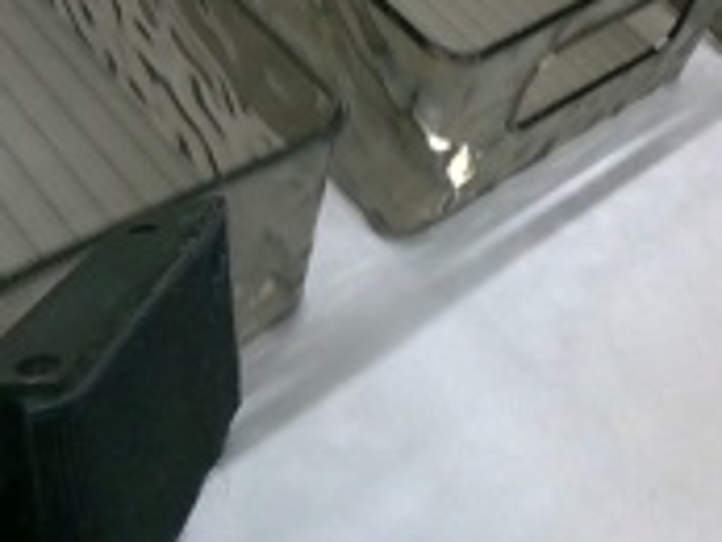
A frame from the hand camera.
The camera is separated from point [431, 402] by 0.24 m.
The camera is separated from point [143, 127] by 0.28 m.
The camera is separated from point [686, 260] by 0.28 m.
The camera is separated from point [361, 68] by 0.23 m.
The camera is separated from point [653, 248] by 0.28 m.
